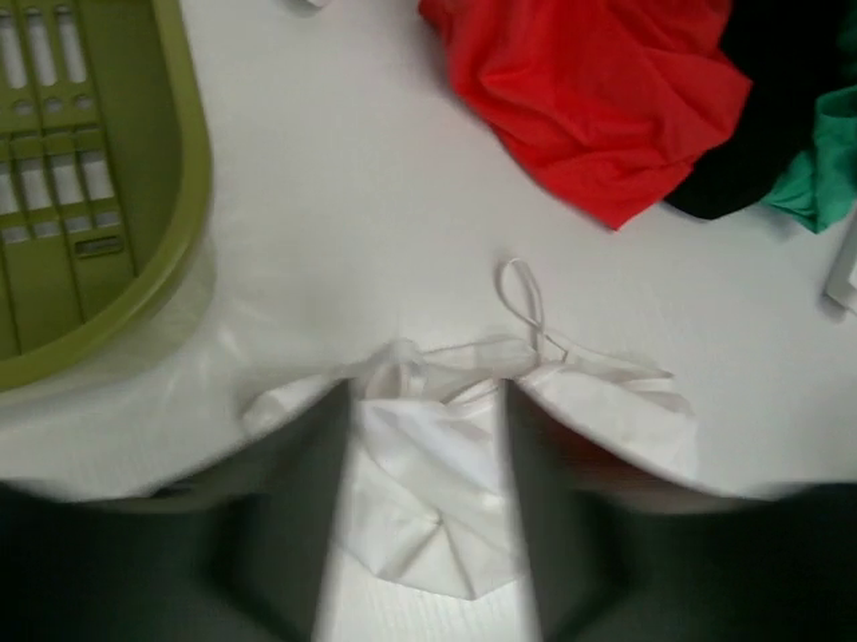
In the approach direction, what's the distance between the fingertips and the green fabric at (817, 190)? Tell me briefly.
25.4 cm or so.
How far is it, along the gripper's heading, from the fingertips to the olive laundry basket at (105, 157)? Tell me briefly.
About 19.3 cm along the axis.
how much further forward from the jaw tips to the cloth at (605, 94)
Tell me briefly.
About 27.8 cm, forward only.
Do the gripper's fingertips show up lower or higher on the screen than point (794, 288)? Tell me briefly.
The gripper's fingertips are lower in the photo.
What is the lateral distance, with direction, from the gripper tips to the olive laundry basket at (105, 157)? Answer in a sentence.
I'd say 19.3 cm to the left.
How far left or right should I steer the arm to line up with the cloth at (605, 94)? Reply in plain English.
12.3 cm to the right to line up with the cloth at (605, 94).
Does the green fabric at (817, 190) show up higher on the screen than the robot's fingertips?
Yes.
